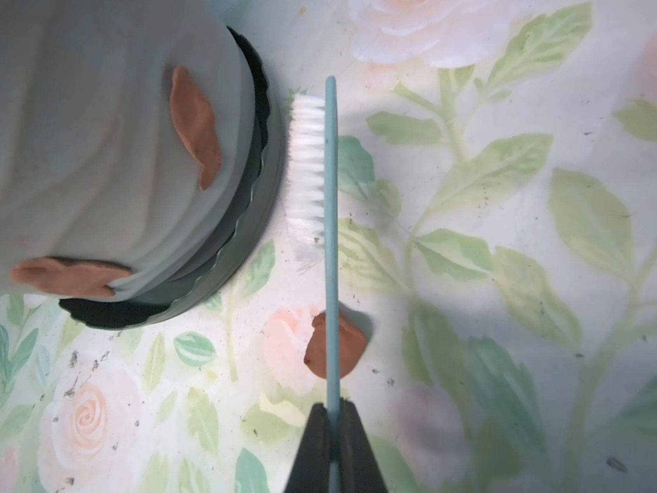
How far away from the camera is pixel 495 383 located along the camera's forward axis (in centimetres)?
12.0

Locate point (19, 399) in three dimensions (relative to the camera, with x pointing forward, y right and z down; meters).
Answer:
(0.229, -0.265, 0.122)

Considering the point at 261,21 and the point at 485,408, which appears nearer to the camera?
the point at 485,408

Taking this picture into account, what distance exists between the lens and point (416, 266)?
14.3 cm

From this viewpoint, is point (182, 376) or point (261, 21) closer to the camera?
point (182, 376)

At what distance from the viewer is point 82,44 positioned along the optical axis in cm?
9.5

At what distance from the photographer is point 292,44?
21.4 cm

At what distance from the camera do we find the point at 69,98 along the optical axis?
9.3 cm

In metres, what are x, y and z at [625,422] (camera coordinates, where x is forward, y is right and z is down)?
(0.103, 0.111, 0.061)

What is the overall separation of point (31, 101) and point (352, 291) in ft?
0.461

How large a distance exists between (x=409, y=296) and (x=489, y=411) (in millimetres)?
55

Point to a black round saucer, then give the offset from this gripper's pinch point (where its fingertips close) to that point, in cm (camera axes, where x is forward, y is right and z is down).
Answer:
(265, 171), offset (8.1, -3.9, -9.7)

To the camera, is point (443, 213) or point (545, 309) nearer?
point (545, 309)

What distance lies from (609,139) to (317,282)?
15.2cm

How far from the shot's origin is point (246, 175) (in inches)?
6.74

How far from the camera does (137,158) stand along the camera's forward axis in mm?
115

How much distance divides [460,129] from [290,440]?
180 mm

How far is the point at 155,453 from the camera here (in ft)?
0.557
